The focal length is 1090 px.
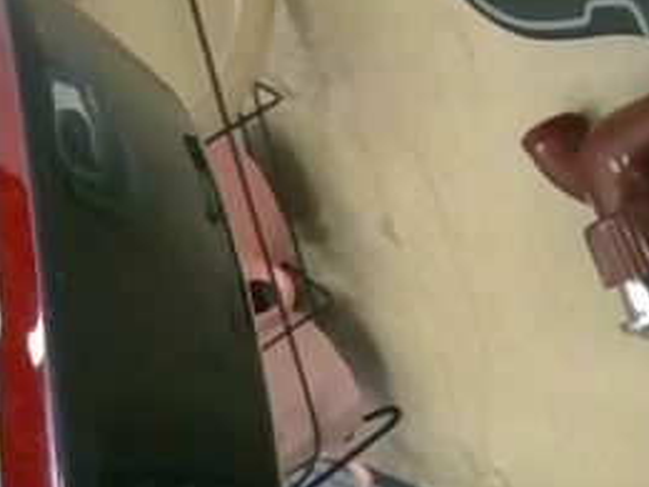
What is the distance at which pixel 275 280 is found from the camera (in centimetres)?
55.8

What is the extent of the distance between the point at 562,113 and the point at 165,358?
1.034 feet

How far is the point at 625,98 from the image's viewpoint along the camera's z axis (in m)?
0.367

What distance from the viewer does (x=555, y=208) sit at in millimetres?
426

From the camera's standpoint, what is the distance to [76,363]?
0.095 metres

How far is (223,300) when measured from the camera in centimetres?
11.3

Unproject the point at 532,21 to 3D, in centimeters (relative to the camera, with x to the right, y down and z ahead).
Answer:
(6.6, -7.0, 36.9)

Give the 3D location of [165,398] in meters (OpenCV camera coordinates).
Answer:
(-0.015, 0.015, 0.100)

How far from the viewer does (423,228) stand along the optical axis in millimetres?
513

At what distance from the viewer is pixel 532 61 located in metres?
0.396

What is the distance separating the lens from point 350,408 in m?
0.599

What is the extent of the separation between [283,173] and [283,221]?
0.043 metres

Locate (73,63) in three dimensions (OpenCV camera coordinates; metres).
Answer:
(-0.027, -0.019, 0.118)

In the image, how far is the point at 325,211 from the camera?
0.587 meters
